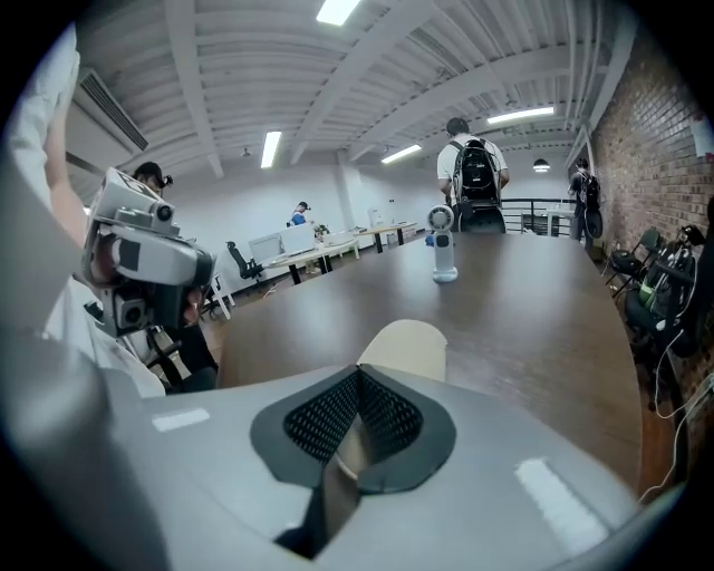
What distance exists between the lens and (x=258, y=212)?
346.2cm

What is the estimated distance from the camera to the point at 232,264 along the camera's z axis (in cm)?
343.0

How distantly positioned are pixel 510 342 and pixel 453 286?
198mm

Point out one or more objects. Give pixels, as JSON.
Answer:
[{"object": "case", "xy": [409, 345]}]

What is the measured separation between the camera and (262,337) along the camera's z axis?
32.0 cm

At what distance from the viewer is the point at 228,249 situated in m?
3.27

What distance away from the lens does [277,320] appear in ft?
1.24

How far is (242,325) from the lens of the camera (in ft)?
1.27

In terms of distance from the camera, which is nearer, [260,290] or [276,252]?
[276,252]

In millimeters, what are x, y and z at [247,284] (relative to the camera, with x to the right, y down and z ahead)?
(-2776, 36, 3724)

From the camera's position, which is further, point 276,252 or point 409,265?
point 276,252

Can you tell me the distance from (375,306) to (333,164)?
504.7cm

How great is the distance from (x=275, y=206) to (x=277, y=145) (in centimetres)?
172.8

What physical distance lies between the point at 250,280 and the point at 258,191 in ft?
7.08

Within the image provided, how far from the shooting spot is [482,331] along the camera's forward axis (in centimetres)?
21.1

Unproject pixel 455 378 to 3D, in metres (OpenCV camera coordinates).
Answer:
(0.108, 0.107, 0.160)

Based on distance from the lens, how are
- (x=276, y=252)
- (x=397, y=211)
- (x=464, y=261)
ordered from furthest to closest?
(x=397, y=211), (x=276, y=252), (x=464, y=261)

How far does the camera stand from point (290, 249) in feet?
4.82
